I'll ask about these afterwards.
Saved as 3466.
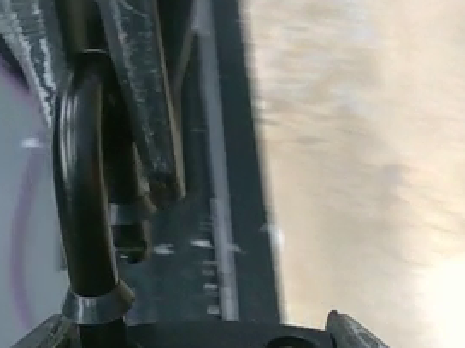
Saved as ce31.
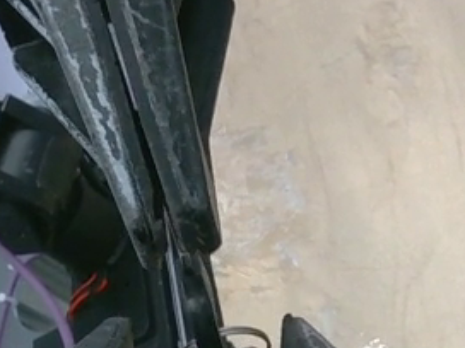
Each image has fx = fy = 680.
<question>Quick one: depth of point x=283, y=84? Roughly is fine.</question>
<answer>about 0.55 metres</answer>
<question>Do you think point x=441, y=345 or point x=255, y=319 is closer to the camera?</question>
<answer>point x=441, y=345</answer>
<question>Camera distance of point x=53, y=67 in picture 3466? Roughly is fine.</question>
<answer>about 0.12 metres</answer>
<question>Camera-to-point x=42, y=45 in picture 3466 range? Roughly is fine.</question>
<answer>about 0.12 metres</answer>
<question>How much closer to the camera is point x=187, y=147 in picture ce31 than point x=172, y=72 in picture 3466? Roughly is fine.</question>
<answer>0.03 metres</answer>
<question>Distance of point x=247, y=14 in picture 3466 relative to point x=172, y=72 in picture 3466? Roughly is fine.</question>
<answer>about 0.34 metres</answer>
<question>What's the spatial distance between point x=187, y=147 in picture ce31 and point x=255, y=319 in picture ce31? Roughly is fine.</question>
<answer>about 0.35 metres</answer>
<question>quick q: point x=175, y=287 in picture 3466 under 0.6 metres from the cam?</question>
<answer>yes</answer>
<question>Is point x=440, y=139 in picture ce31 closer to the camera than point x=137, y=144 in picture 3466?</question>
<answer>no</answer>
